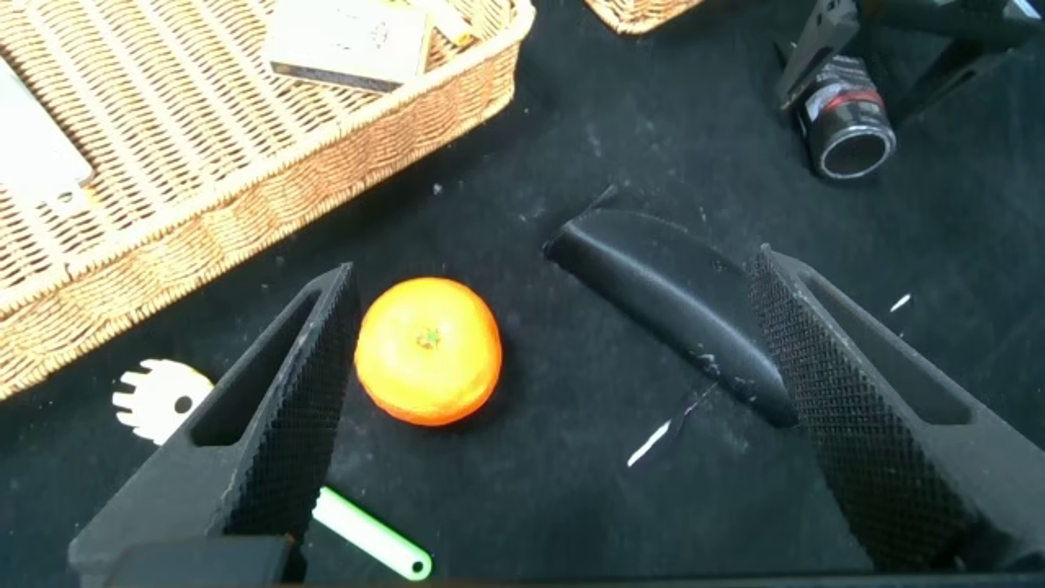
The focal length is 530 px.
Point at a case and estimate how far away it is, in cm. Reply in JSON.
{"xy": [678, 311], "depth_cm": 29.5}
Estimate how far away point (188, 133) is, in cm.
31.2
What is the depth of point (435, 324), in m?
0.254
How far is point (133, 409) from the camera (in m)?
0.265
